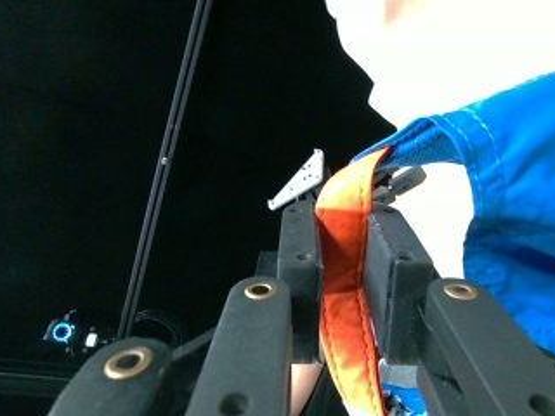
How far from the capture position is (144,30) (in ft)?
3.664

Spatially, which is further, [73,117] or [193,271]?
[193,271]

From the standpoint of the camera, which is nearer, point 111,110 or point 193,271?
point 111,110

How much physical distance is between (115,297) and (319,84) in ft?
3.295

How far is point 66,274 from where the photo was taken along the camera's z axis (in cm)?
127.3

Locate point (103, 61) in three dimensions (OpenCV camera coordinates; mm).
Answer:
(-502, -424, 1124)

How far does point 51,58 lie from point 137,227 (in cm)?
54.5

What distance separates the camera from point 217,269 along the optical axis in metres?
1.363

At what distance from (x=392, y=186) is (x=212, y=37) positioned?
94.9 cm

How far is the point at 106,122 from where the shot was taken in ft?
3.828

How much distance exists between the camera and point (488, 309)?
6.3 cm

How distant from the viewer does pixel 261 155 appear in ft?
4.223

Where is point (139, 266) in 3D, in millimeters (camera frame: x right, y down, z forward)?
(-452, 192, 1276)

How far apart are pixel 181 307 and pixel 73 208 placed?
1.587ft

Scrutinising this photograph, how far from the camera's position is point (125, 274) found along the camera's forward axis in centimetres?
130.2

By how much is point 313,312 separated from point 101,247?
1.323 m

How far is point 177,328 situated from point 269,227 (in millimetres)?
495

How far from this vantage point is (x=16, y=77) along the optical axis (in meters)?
1.102

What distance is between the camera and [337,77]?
4.172ft

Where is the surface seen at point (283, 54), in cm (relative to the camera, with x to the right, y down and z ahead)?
(2.1, -49.5, 121.4)
